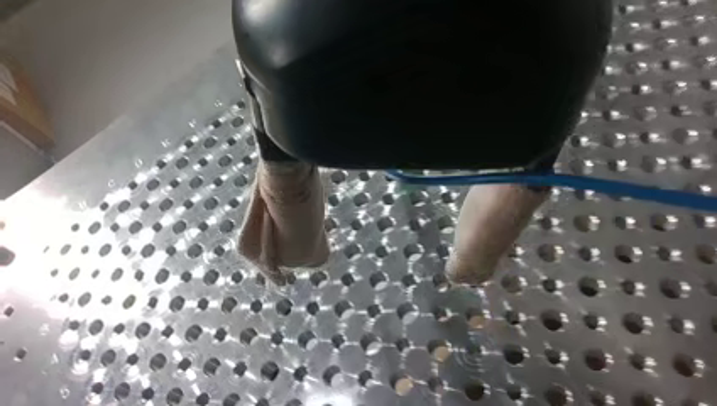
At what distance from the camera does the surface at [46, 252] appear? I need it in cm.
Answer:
Roughly 28.5 centimetres.
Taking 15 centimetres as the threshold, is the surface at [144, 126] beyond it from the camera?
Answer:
Yes.
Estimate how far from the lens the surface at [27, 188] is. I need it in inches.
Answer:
About 12.6 inches.
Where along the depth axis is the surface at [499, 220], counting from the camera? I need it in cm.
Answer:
Depth: 13.4 centimetres.
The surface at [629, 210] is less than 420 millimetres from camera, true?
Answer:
Yes.
